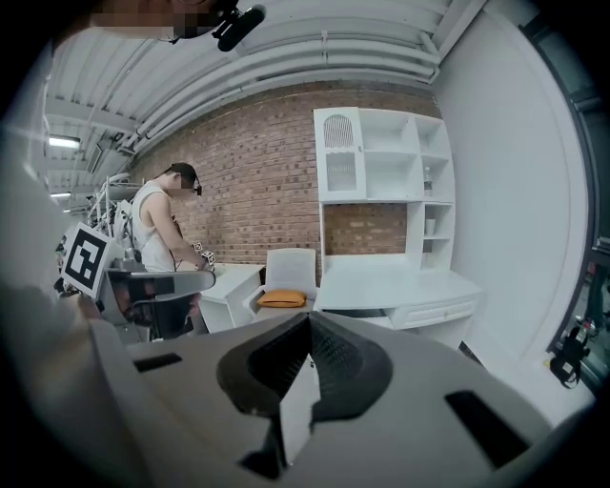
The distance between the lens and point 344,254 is 124 cm.
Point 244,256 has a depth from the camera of 139 cm.
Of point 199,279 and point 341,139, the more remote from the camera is point 341,139.
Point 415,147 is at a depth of 76 cm.
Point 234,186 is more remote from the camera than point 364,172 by 45 cm.
